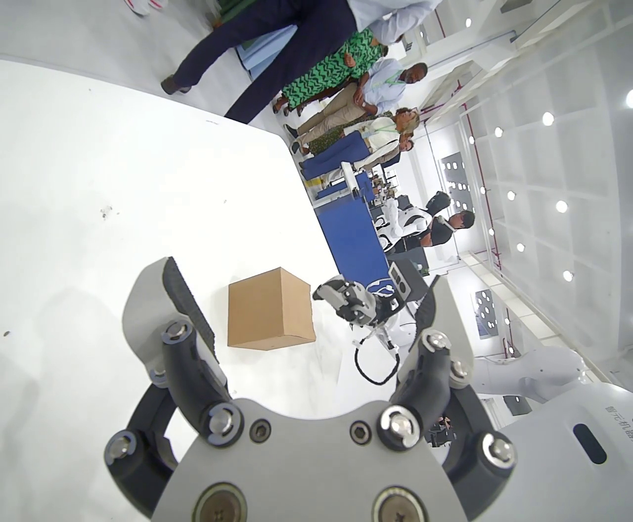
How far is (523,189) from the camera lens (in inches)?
202.26

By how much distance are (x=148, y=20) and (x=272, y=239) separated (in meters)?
1.892

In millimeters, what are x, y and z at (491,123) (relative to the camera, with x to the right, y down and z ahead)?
(4443, -3502, 5435)

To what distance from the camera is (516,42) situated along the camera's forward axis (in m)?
3.925

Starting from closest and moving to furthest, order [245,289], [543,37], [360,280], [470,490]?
[470,490] → [245,289] → [360,280] → [543,37]

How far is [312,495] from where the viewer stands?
46mm

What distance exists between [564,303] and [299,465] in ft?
24.486

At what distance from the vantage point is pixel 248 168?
0.456 metres

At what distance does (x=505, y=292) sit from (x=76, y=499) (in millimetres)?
7919

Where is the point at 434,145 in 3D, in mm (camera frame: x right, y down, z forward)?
(3443, -3327, 6305)

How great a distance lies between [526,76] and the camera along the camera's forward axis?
4177 millimetres

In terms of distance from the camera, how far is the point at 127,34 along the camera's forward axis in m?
1.122

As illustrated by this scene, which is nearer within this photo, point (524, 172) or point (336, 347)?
point (336, 347)

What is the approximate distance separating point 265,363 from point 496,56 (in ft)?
22.314

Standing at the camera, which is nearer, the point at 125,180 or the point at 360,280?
the point at 125,180

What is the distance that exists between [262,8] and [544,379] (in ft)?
6.261

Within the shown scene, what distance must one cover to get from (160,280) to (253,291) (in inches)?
8.24

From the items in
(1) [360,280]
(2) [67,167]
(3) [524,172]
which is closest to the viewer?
(2) [67,167]

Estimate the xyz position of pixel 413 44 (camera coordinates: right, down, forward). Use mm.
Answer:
(2119, -4508, 4484)

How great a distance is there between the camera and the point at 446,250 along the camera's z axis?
22.408 feet

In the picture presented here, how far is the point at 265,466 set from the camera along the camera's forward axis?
50 mm

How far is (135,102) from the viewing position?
0.253 metres

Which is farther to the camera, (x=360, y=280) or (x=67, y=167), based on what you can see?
(x=360, y=280)
